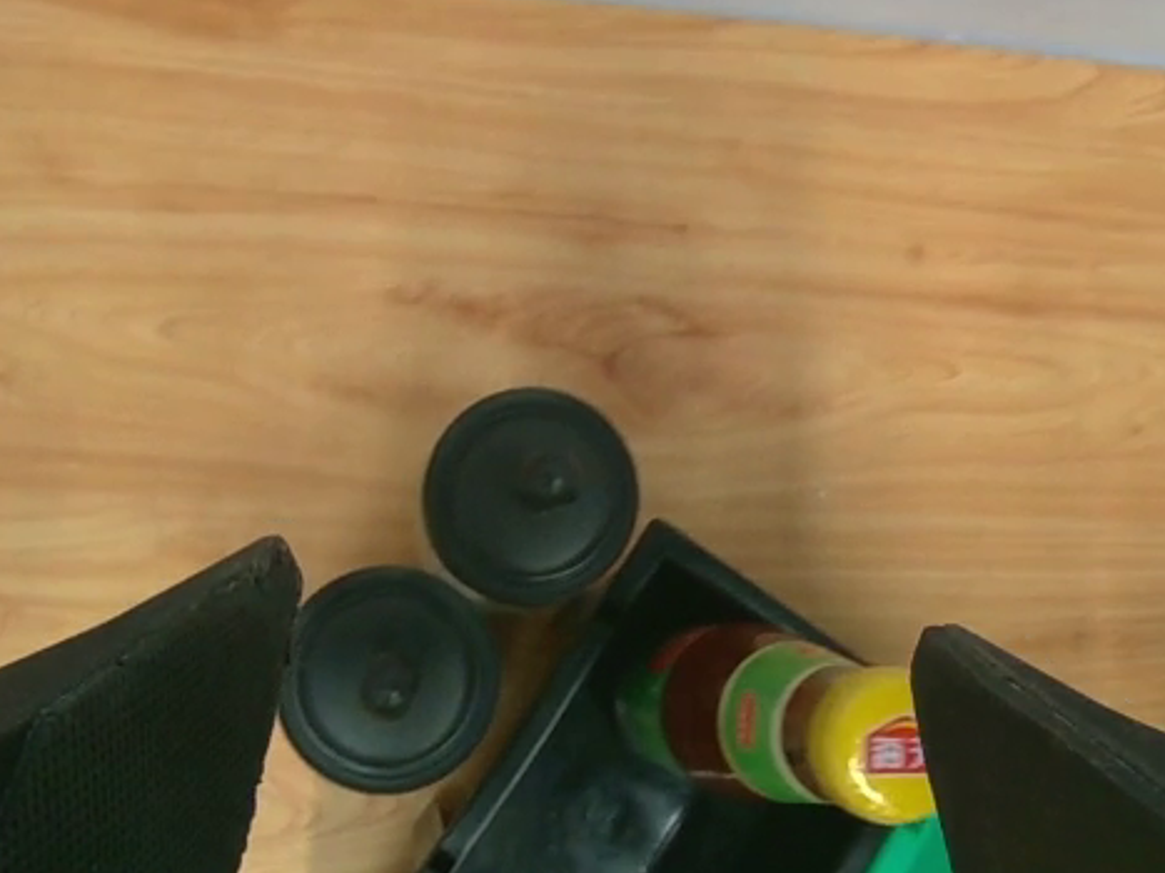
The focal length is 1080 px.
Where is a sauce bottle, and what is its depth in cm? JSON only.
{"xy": [752, 709], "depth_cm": 27.2}
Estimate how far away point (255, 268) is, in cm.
40.6
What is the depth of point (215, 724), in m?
0.121
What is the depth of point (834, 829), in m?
0.357
